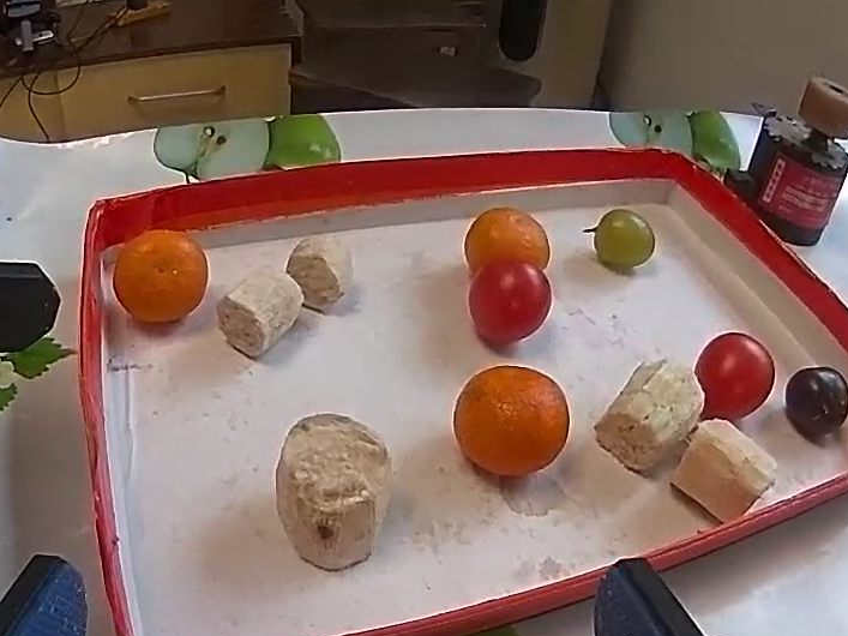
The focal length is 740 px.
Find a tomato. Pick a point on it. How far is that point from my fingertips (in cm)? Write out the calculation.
Where the fingertips would meet: at (342, 568), depth ≈ 12.9 cm
Tomato: at (506, 293), depth ≈ 26.4 cm
Forward = object depth − fingertip depth = 26.4 − 12.9 = 13.5 cm
Right of the fingertips ≈ 6.1 cm
Down from the fingertips ≈ -6.3 cm
Distance = √(forward² + right² + down²) = √(13.5² + 6.1² + (-6.3)²) = 16.1 cm
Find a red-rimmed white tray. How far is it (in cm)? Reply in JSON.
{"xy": [212, 601], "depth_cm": 19.9}
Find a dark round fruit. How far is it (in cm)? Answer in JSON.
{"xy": [812, 396], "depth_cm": 24.1}
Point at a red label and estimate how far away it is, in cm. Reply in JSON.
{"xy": [799, 196], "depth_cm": 33.9}
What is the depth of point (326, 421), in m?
0.213
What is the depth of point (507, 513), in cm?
22.4
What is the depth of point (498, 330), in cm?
26.7
